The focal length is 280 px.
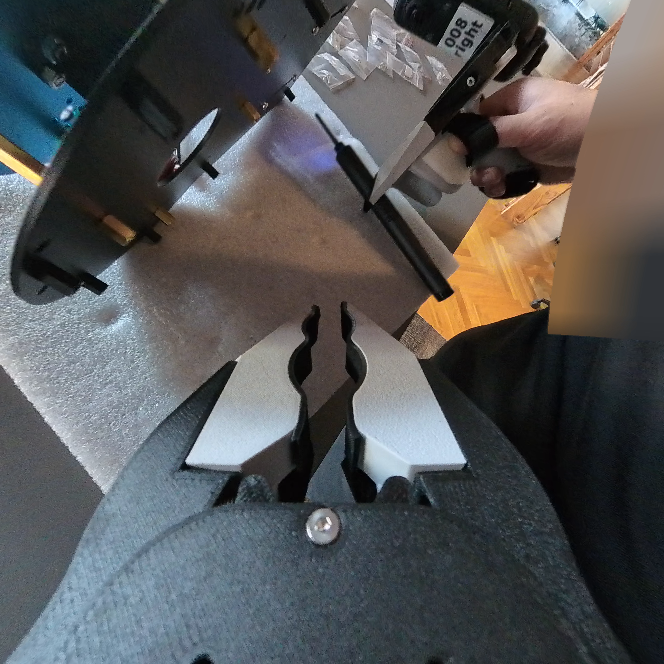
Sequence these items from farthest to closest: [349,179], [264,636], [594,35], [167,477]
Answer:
1. [594,35]
2. [349,179]
3. [167,477]
4. [264,636]

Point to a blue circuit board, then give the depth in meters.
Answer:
(28, 90), 0.093 meters

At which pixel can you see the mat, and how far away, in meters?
(215, 287), 0.172 meters

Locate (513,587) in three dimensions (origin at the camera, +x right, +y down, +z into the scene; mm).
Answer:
(28, 39, 43)

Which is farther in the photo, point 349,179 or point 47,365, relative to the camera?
point 349,179

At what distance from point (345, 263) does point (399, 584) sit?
20.3 cm

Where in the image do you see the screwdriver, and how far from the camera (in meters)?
[406, 230], 0.241 meters

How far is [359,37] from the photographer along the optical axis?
1.236ft

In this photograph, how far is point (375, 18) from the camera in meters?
0.416

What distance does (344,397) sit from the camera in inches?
7.23

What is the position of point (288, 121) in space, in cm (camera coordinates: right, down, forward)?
(-4.0, -19.2, 25.4)

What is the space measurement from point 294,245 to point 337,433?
5.37 inches

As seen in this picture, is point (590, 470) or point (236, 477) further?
point (590, 470)

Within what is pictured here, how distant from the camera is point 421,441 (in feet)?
0.225

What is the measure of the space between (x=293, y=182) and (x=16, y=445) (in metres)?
0.228

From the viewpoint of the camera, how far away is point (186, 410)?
0.077 meters

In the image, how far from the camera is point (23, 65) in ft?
0.281

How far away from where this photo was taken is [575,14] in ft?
14.968

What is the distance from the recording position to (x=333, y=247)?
22.3 cm

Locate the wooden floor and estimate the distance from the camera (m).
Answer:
(503, 269), 2.273 m

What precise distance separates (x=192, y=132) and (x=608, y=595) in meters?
0.298
